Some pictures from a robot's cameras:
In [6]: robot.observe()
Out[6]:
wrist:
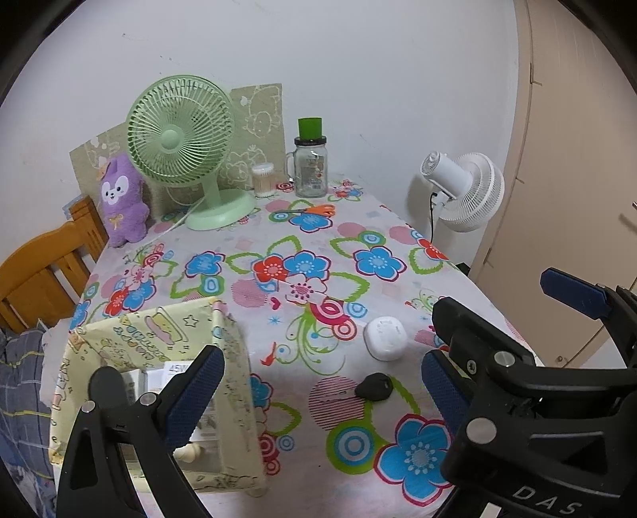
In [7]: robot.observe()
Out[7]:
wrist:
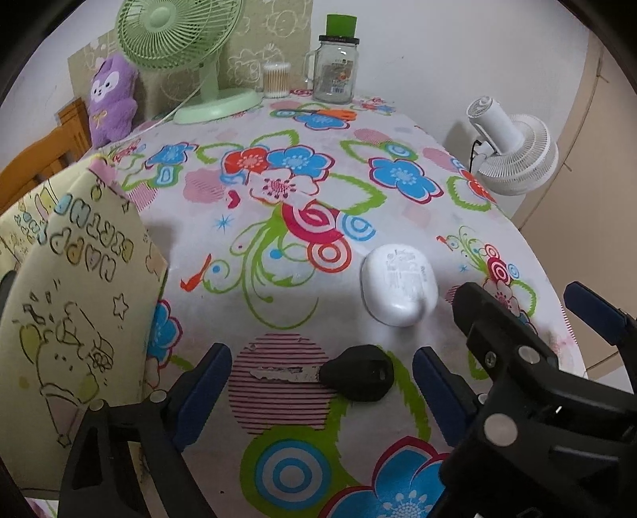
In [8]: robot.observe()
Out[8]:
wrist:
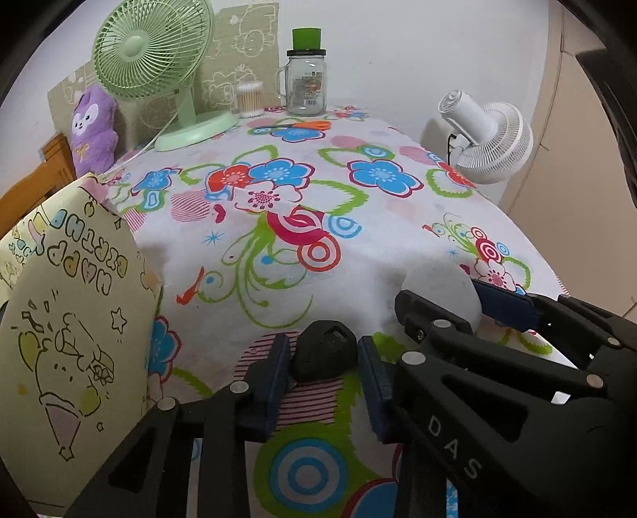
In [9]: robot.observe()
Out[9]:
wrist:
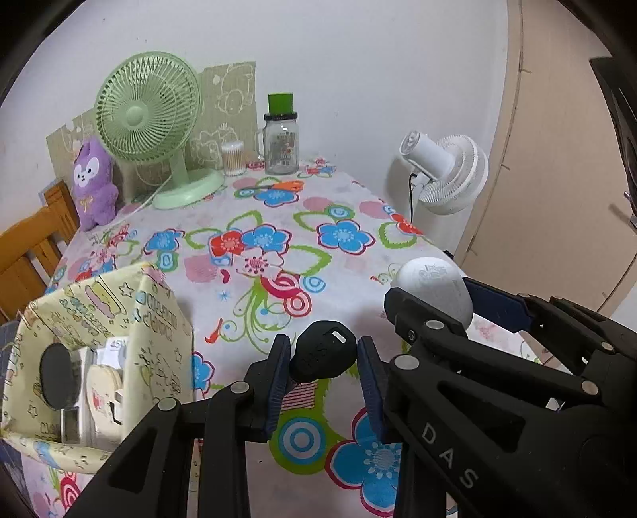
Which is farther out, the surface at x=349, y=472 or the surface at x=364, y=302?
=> The surface at x=364, y=302.
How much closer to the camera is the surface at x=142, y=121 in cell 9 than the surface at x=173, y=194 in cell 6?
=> 286 mm.
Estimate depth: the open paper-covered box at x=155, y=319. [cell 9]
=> ~144 mm.
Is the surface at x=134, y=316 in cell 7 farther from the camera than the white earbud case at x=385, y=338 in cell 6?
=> No.
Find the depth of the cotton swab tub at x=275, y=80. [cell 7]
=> ~356 mm.
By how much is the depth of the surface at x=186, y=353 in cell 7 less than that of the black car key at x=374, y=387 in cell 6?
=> 103 mm.
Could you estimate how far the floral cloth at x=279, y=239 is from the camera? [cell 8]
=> ~177 mm.
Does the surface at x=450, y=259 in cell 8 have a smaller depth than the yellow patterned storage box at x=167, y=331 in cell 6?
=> Yes.
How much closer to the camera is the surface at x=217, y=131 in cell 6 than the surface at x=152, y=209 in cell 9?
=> 99 mm.
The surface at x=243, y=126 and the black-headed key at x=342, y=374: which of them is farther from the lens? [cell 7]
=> The surface at x=243, y=126.
